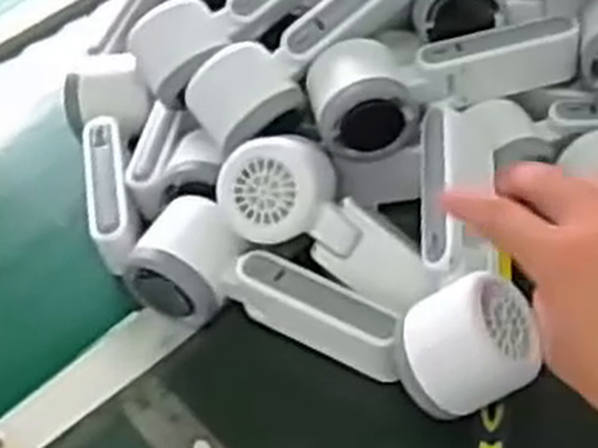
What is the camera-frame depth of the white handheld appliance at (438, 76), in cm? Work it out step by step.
Edges: (309, 108), (579, 40)
True size parallel to the image plane ≈ 16.9 cm
Apparent size = √((579 - 309)² + (108 - 40)²) = 278 px
Focal length ≈ 1010 px
Depth = focal length × true size / apparent size = 1010 × 16.9 / 278 = 61.4 cm
